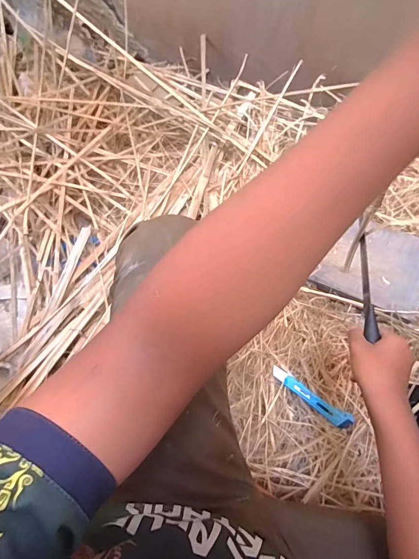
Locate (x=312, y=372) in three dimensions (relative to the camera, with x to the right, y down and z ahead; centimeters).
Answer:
(20.7, 18.7, 70.6)

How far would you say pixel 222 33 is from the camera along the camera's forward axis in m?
0.944

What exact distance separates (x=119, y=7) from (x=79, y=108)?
33.4 cm

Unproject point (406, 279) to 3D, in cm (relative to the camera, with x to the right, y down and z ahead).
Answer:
(39.5, 0.1, 70.6)

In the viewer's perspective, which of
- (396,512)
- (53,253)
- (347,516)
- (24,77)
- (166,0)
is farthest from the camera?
(24,77)

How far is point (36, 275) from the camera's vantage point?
2.744 ft

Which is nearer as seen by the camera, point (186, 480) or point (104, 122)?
point (186, 480)

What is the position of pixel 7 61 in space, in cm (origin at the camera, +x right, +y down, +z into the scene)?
(-58.7, -63.3, 101.2)

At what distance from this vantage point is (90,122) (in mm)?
1009

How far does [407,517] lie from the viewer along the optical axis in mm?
343

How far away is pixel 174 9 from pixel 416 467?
3.730 ft

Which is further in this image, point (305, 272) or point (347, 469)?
point (347, 469)

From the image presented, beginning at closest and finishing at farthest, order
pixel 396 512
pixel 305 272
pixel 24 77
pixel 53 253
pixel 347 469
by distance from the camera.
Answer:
pixel 305 272 < pixel 396 512 < pixel 347 469 < pixel 53 253 < pixel 24 77

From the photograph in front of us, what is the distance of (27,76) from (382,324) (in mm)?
1192

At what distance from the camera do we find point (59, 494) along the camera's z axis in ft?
0.576

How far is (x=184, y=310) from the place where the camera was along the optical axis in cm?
20.6

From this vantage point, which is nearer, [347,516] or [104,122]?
[347,516]

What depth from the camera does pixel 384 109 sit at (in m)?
0.164

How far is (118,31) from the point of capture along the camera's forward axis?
110.9cm

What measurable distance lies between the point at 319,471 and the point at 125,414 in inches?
22.55

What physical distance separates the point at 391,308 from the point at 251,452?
39.0 centimetres

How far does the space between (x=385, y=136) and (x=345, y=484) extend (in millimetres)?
674

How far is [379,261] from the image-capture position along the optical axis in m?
0.727
